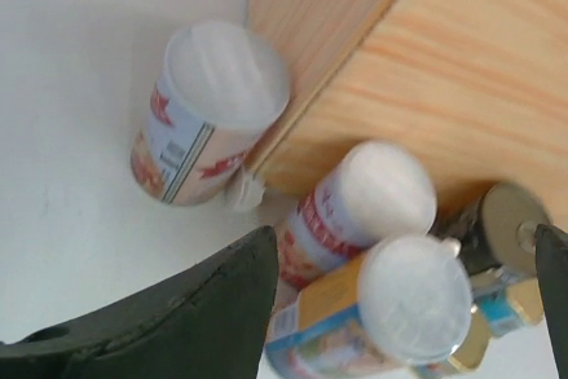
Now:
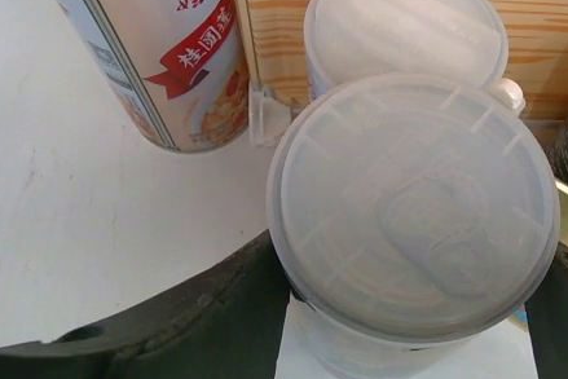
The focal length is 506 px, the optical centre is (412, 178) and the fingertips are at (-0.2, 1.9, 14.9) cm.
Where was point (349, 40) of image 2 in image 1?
[363, 193]
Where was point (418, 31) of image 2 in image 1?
[397, 193]
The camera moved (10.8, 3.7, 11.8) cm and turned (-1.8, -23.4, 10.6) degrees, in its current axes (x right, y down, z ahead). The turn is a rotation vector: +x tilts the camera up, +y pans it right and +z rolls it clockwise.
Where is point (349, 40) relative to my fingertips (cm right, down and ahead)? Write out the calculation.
Match in image 1: (363, 193)
Lens distortion: small
With the camera's turn undone = (363, 193) rotated by (1.8, 23.4, -10.6) degrees = (576, 167)
Disparity in x = 576 − 349 = 227 px
Pixels from centre = 576 − 412 = 164 px
Depth = (focal length × move right − pixels from centre × move ahead) / disparity = (506 × 10.8 − 164 × 11.8) / 227 = (5464.8 − 1935.2) / 227 = 3529.6 / 227 = 15.5 cm
Right of the camera = (x − centre x) × depth / focal length = (349 − 412) × 15.5 / 506 = -1.9 cm
Down from the camera = (y − centre y) × depth / focal length = (40 − 178) × 15.5 / 506 = -4.2 cm
Offset = (right, down, depth) − fingertips = (-1.9, -4.2, 15.5) − (-0.2, 1.9, 14.9) = (-1.7, -6.1, 0.6) cm
Between the fingers? no
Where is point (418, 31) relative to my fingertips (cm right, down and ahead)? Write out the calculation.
Match in image 1: (397, 193)
Lens distortion: small
With the camera's turn undone = (397, 193) rotated by (1.8, 23.4, -10.6) degrees = (614, 160)
Disparity in x = 614 − 418 = 196 px
Pixels from centre = 614 − 412 = 202 px
Depth = (focal length × move right − pixels from centre × move ahead) / disparity = (506 × 10.8 − 202 × 11.8) / 196 = (5464.8 − 2383.6) / 196 = 3081.2 / 196 = 15.7 cm
Right of the camera = (x − centre x) × depth / focal length = (418 − 412) × 15.7 / 506 = 0.2 cm
Down from the camera = (y − centre y) × depth / focal length = (31 − 178) × 15.7 / 506 = -4.6 cm
Offset = (right, down, depth) − fingertips = (0.2, -4.6, 15.7) − (-0.2, 1.9, 14.9) = (0.4, -6.5, 0.8) cm
Between the fingers? no
